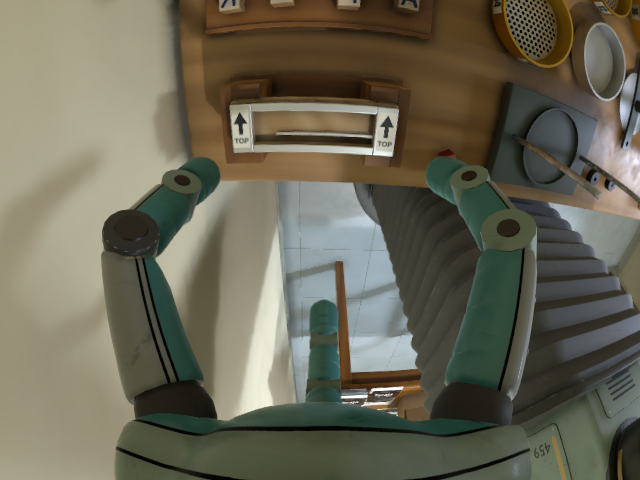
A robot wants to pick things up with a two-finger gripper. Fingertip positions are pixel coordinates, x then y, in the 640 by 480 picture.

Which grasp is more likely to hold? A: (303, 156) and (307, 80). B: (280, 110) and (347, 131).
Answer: A

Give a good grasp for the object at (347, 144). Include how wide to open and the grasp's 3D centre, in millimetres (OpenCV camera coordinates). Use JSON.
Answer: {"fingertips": [[313, 152], [315, 85]], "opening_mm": 70, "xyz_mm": [-6, -116, 250]}

